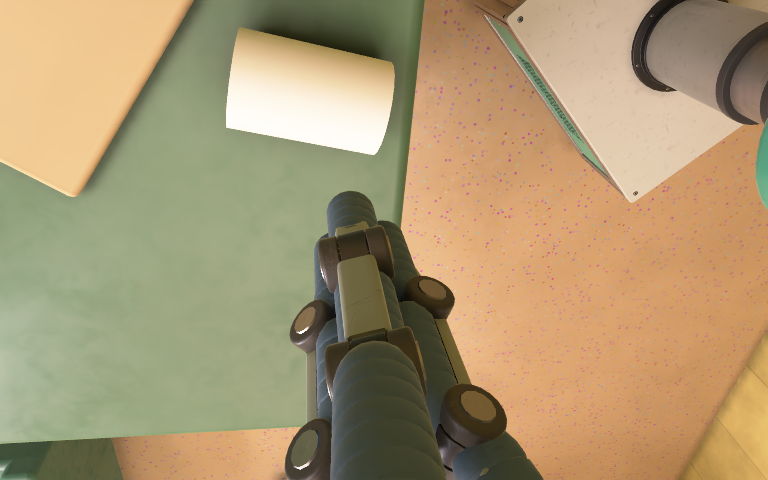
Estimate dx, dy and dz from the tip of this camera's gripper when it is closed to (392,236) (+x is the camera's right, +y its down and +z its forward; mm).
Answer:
(11, -4, -2)

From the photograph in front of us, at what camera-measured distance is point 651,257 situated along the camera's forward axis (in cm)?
174.8

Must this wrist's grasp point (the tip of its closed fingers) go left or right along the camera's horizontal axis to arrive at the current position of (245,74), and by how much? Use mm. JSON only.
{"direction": "left", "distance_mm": 75}

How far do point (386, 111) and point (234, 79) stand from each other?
0.310 ft

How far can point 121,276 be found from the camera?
45.4 centimetres

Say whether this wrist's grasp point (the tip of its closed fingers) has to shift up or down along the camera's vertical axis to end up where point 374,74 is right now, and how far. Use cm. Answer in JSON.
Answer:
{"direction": "up", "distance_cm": 10.8}

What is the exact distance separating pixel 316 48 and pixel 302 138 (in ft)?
0.188

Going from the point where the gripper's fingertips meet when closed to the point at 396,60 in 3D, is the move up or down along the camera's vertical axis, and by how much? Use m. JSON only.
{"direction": "up", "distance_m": 0.133}

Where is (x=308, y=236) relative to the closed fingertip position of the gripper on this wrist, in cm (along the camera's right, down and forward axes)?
(-5.6, -0.6, 28.0)

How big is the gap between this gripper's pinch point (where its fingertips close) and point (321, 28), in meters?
0.246

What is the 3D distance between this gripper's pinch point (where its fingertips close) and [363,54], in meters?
0.246

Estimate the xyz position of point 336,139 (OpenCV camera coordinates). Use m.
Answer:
(-0.031, -0.066, 0.352)

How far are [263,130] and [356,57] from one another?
0.077 meters

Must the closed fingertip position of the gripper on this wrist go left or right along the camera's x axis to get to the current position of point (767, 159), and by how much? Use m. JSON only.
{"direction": "right", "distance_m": 0.480}

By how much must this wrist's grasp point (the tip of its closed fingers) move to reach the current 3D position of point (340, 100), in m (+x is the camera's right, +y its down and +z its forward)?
(-0.019, -0.090, 0.158)

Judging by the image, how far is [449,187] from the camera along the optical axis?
1.512m

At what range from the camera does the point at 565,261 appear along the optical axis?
1711mm

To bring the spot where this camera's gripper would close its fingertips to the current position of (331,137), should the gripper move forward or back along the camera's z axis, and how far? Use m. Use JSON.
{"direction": "forward", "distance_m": 0.174}

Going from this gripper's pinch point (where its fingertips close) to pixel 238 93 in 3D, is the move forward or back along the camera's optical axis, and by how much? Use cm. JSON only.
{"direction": "forward", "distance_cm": 14.7}

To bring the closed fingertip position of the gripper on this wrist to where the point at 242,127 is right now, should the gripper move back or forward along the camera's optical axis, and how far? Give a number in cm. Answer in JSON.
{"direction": "forward", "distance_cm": 16.9}
